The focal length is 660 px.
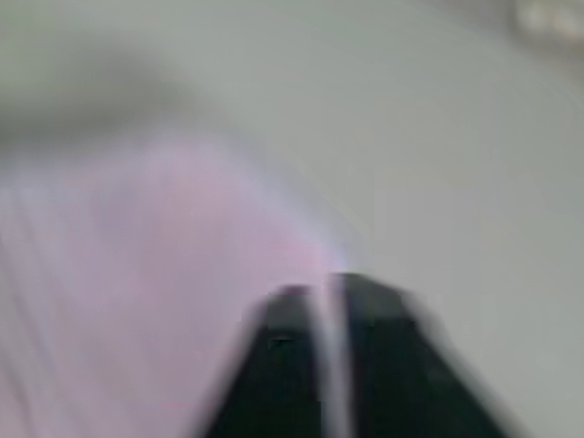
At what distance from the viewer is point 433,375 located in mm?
70

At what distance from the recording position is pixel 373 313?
0.079m

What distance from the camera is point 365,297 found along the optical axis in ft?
0.275

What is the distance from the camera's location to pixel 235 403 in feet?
0.222

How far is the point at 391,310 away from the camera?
80mm

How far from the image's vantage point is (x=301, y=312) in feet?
0.270
